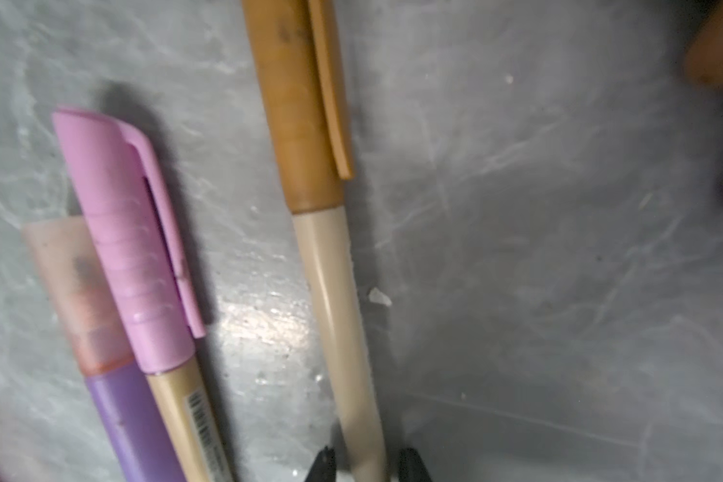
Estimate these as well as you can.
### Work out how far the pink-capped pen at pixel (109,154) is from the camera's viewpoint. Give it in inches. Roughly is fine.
3 inches.

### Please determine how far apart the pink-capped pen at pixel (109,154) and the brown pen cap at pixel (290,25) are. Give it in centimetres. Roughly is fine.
5 centimetres.

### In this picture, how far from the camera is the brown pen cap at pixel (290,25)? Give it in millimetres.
60 millimetres.

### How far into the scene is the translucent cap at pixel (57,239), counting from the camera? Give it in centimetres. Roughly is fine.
7 centimetres.

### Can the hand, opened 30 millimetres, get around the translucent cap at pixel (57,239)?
Yes.

